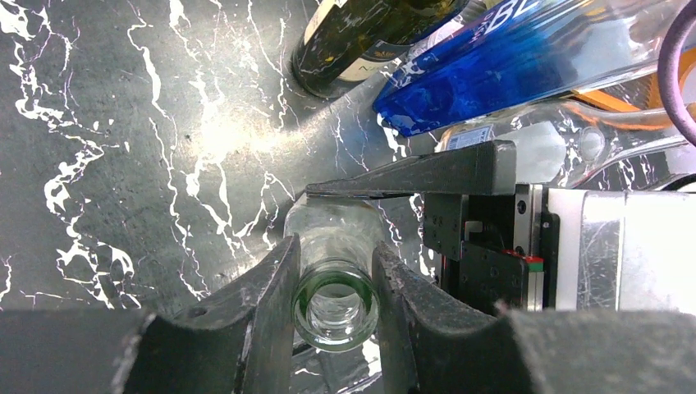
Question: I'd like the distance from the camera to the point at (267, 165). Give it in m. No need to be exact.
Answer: 0.36 m

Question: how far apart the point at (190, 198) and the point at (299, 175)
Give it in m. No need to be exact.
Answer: 0.11 m

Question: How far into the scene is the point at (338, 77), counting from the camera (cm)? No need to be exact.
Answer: 31 cm

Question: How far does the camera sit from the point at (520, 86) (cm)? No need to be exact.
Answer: 26 cm

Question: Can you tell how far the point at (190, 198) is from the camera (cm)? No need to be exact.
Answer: 33 cm

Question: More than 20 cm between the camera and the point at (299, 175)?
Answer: Yes

